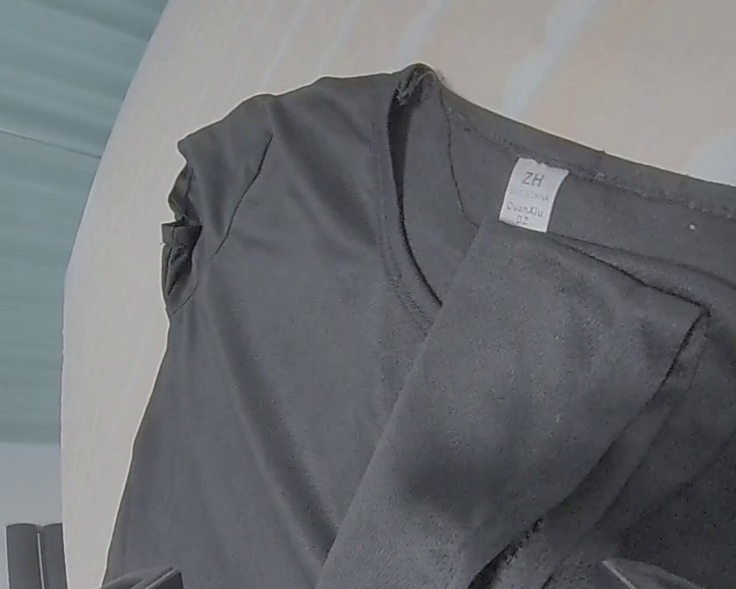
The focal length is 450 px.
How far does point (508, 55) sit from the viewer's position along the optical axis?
6.44 inches

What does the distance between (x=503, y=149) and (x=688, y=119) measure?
0.201 ft

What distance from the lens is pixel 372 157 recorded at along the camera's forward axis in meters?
0.197

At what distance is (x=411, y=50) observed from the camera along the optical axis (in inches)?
8.20

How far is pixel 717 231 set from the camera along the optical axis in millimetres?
97

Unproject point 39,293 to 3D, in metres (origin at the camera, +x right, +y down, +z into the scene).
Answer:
(-1.380, -0.035, 1.674)

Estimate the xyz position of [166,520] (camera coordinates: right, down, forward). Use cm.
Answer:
(-15.1, 16.4, 29.5)

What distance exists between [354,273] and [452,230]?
0.161ft

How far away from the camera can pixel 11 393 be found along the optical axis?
189.4cm

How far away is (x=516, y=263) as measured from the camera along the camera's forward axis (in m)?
0.138

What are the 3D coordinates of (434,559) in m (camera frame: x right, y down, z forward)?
(0.020, 0.080, 0.123)

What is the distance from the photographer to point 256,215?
27.1 centimetres

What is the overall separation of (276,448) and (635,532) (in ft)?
0.528

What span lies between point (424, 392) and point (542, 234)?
6.2 centimetres

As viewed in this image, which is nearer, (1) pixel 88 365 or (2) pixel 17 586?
(1) pixel 88 365

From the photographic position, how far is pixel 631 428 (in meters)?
0.098

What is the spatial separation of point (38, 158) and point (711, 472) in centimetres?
184.2

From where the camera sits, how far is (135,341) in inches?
18.28

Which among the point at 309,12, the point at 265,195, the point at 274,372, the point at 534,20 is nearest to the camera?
the point at 534,20

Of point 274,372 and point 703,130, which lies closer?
point 703,130

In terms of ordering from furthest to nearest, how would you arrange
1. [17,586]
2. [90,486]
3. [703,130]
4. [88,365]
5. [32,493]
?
[32,493] → [17,586] → [88,365] → [90,486] → [703,130]

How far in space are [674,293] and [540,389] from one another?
44 millimetres

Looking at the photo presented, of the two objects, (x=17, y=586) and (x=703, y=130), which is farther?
(x=17, y=586)
